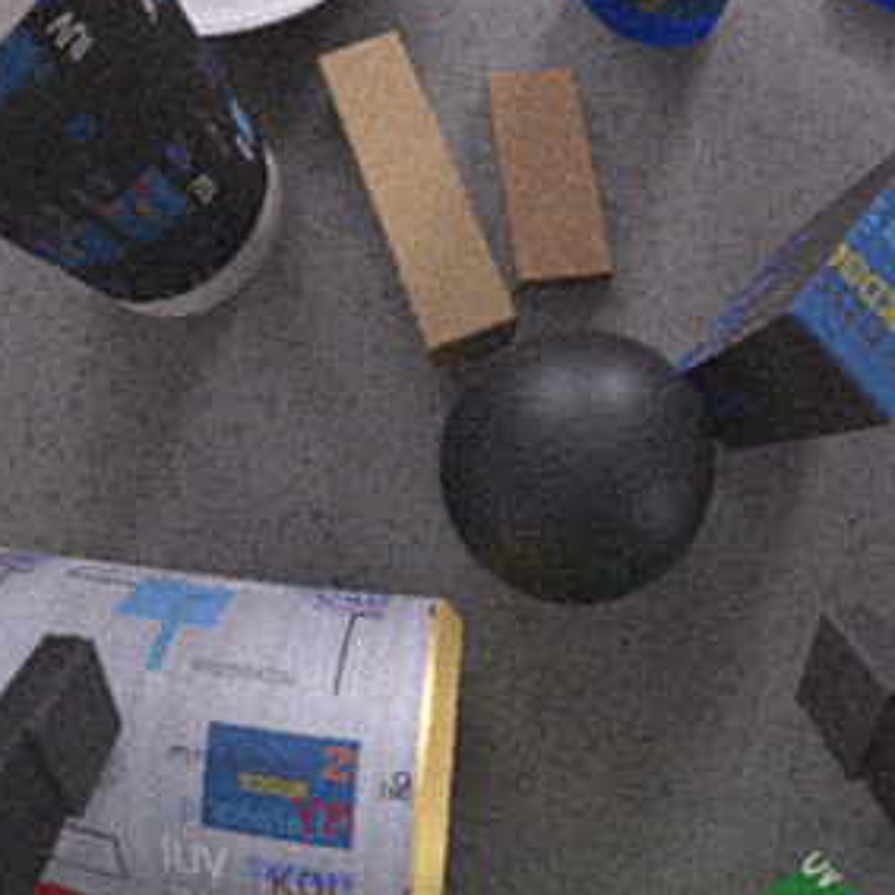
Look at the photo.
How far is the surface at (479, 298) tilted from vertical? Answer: 90 deg.
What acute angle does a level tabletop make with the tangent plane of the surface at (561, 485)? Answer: 16 deg.
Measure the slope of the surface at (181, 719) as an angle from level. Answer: 30 deg.
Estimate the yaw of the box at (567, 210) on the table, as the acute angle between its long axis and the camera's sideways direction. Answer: 83 deg.
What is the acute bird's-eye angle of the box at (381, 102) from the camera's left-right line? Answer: 69 deg.
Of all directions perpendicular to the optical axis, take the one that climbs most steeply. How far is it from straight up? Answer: 86 deg.
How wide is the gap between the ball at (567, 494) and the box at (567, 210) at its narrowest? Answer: 22 mm.
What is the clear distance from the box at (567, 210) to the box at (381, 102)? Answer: 5 mm.
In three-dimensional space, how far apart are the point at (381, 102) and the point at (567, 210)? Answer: 53 mm.
